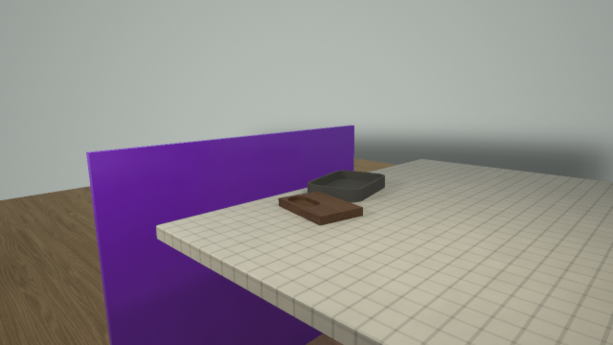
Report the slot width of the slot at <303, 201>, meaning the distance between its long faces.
about 5.0 cm
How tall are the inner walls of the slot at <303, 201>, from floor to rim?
about 0.9 cm
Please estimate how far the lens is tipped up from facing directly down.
about 78 degrees
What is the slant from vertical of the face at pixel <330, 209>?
about 88 degrees
